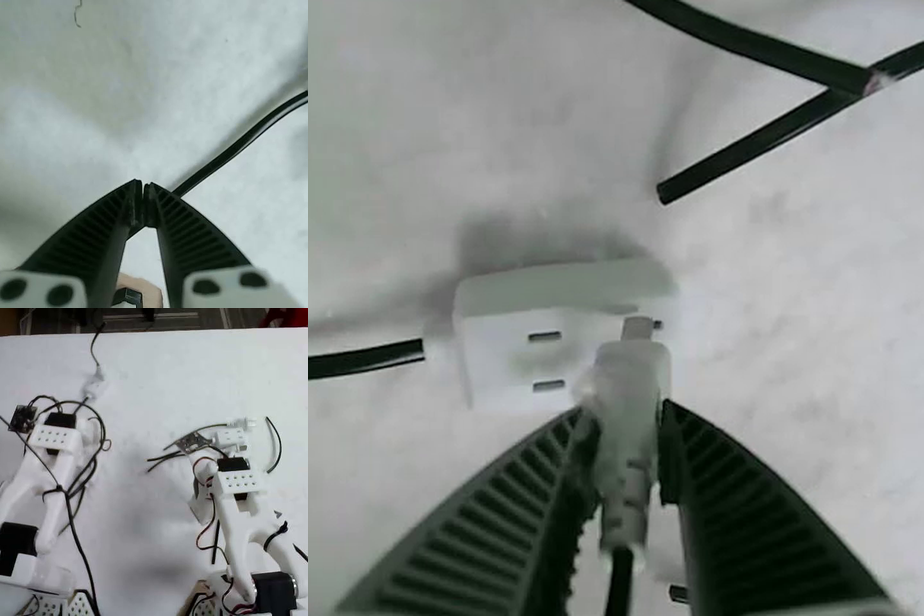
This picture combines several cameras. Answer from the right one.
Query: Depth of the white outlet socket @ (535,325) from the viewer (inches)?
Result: 5.7 in, roughly.
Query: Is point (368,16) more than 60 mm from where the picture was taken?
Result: Yes
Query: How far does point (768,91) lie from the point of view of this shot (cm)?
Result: Maybe 14.2 cm.
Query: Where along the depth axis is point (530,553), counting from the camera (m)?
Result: Close to 0.090 m.
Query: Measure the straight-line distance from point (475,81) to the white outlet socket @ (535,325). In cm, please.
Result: My estimate is 5.2 cm.
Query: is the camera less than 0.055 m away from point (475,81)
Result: No
